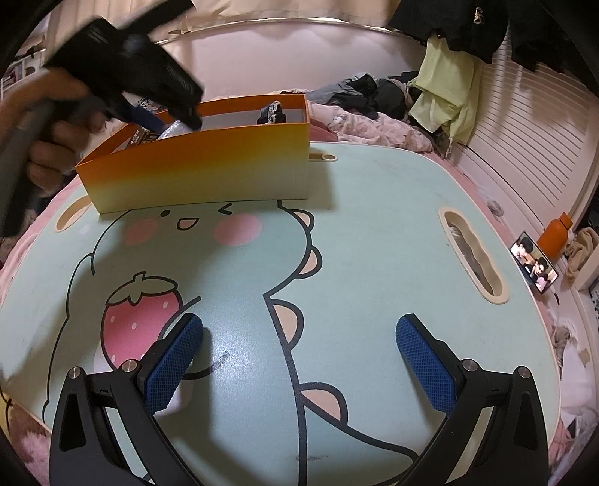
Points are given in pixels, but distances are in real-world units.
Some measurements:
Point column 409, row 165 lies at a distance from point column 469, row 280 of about 17.3 centimetres.
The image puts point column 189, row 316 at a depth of 10.4 centimetres.
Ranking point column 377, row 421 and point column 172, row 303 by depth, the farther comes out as point column 172, row 303.
